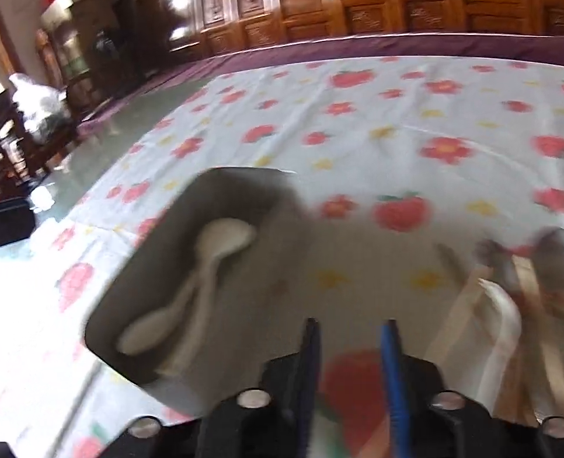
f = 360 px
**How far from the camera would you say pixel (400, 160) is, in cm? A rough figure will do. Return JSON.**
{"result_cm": 36}

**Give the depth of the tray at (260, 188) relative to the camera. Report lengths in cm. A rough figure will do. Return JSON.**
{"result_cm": 34}

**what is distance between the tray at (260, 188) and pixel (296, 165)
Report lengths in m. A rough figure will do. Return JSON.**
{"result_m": 0.09}

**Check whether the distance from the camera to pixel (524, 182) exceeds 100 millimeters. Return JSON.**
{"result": true}

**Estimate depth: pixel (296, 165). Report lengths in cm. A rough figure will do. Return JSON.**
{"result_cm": 41}

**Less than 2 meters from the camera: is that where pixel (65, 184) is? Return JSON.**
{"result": true}

